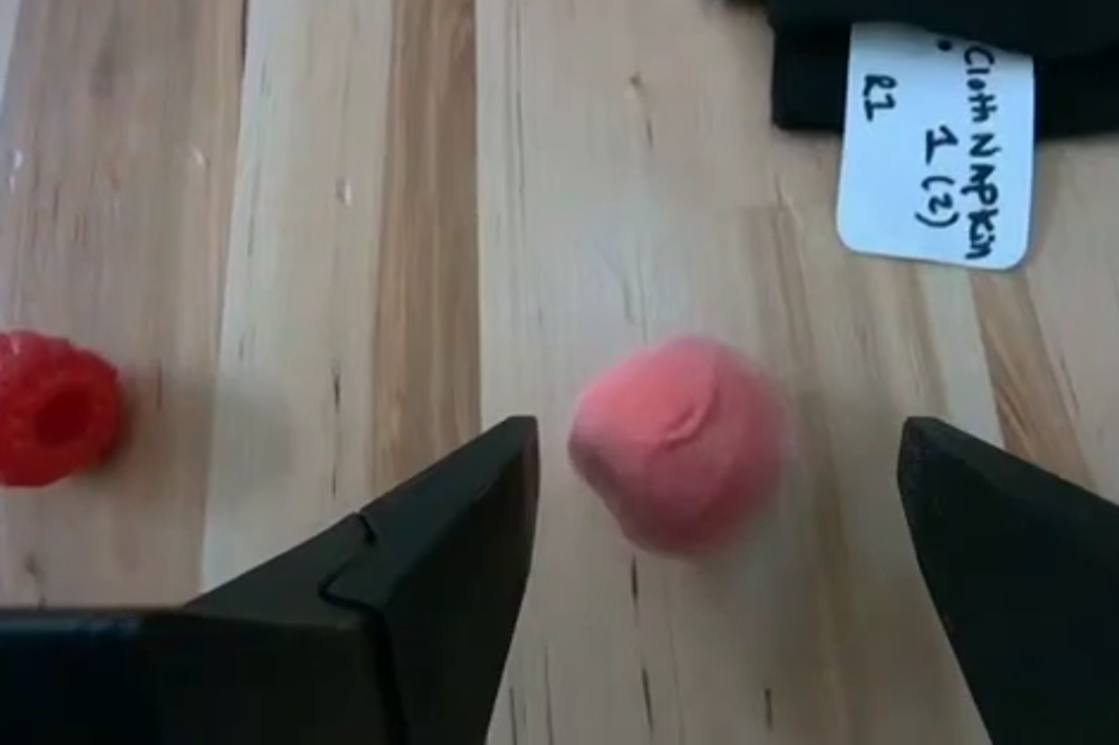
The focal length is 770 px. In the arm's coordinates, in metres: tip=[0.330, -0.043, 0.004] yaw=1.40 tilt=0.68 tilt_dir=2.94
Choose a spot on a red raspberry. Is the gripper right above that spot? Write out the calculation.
Red raspberry: at (17, 405)
Going straight down, the gripper lands at: (736, 458)
Offset right in the picture ~ -0.103 m
Offset up in the picture ~ 0.007 m
Picture right, in the arm's axes = (cos(yaw), sin(yaw)) = (cos(1.40), sin(1.40)) = (0.170, 0.985)
Picture up, in the arm's axes = (-sin(yaw), cos(yaw)) = (-0.985, 0.170)
Move = offset right * picture right + offset up * picture up = -0.103 * (0.170, 0.985) + 0.007 * (-0.985, 0.170) = (-0.024, -0.100) m
New position = tip + move = (0.330, -0.043) + (-0.024, -0.100) = (0.306, -0.143) m
Distance to move = sqrt((-0.024)**2 + (-0.100)**2) = 0.103 m
Lined up (within 0.02 m)? 0.103 >= 0.02, so no
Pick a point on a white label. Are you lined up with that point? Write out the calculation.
White label: at (936, 141)
Going straight down, the gripper lands at: (736, 458)
Offset right in the picture ~ 0.041 m
Offset up in the picture ~ 0.062 m
Picture right, in the arm's axes = (cos(yaw), sin(yaw)) = (cos(1.40), sin(1.40)) = (0.170, 0.985)
Picture up, in the arm's axes = (-sin(yaw), cos(yaw)) = (-0.985, 0.170)
Move = offset right * picture right + offset up * picture up = 0.041 * (0.170, 0.985) + 0.062 * (-0.985, 0.170) = (-0.054, 0.051) m
New position = tip + move = (0.330, -0.043) + (-0.054, 0.051) = (0.276, 0.008) m
Distance to move = sqrt((-0.054)**2 + 0.051**2) = 0.074 m
Lined up (within 0.02 m)? 0.074 >= 0.02, so no
